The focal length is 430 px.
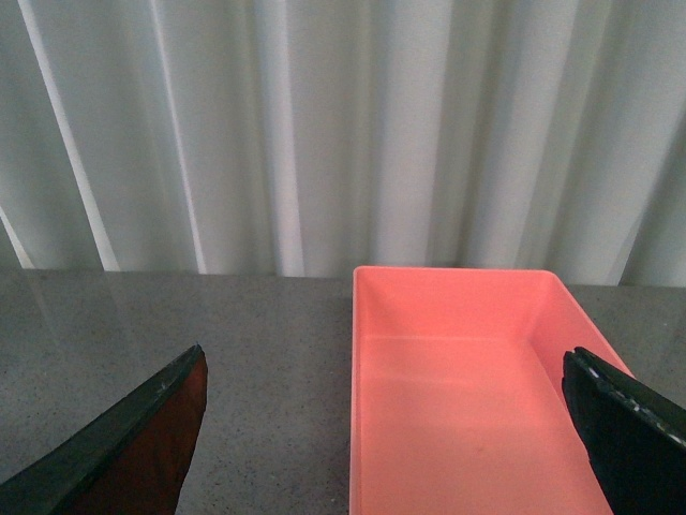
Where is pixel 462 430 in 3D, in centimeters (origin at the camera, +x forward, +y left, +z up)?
(43.7, -12.3, -17.3)

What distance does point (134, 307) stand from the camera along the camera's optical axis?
629 mm

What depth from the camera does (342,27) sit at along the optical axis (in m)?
0.540

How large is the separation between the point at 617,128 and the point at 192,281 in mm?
665

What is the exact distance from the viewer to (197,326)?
591 mm

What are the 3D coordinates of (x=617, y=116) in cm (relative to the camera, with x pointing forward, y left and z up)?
(57.2, -37.2, 19.8)

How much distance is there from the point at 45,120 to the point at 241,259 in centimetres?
34.5

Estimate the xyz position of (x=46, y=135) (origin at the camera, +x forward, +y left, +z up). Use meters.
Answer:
(0.626, 0.439, 0.188)

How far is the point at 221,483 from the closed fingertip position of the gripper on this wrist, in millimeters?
362

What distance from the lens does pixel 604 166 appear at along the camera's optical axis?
0.609m

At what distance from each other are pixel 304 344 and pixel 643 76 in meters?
0.552

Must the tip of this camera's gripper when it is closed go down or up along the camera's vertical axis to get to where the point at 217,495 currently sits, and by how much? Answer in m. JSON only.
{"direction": "down", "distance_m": 0.186}

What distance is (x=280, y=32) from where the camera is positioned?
0.525 metres

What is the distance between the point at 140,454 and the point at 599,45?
66.8 centimetres

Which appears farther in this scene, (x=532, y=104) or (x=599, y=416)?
(x=532, y=104)

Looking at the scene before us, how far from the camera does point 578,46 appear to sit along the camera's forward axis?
1.736ft

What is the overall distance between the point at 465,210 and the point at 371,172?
0.550 feet

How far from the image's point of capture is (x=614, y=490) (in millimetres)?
84

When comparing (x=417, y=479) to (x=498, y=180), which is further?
(x=498, y=180)

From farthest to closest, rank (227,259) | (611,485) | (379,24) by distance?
(227,259), (379,24), (611,485)

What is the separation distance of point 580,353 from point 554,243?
0.680m

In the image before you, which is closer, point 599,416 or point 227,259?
point 599,416

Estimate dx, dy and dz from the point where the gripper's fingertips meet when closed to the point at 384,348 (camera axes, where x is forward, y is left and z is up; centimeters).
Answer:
(44.6, -4.5, -8.7)

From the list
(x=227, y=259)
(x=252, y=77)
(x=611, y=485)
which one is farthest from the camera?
(x=227, y=259)

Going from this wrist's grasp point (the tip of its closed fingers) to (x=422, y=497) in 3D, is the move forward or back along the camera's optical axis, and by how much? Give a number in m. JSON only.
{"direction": "forward", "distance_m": 0.274}

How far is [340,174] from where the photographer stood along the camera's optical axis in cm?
64.1

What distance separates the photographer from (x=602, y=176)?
613mm
